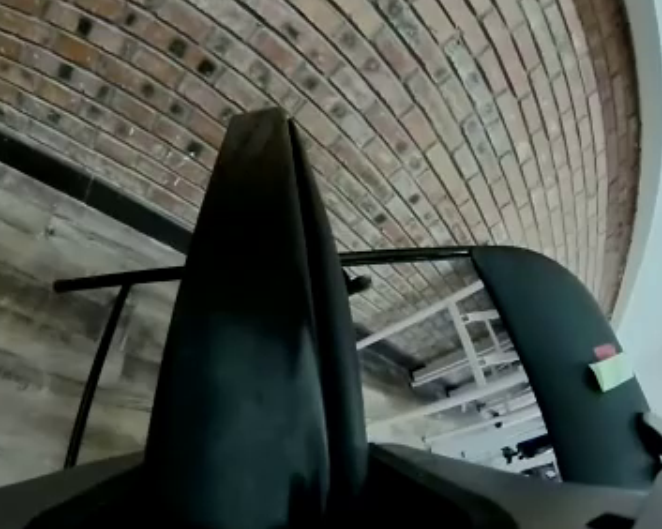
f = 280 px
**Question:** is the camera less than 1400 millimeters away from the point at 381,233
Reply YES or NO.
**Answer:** YES

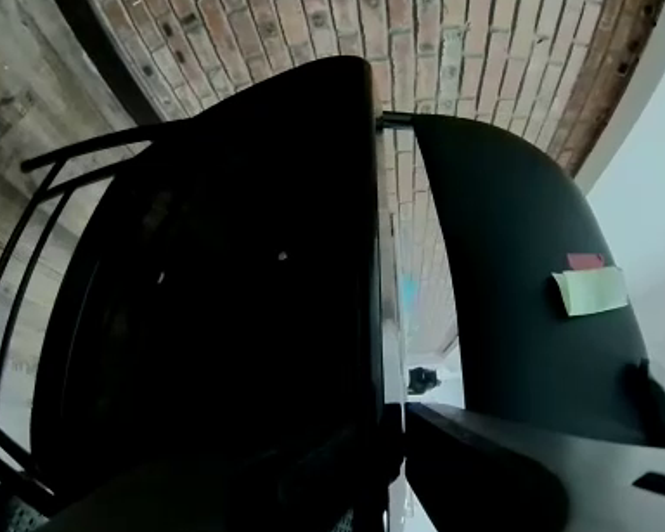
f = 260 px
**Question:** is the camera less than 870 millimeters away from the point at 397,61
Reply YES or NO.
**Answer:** YES

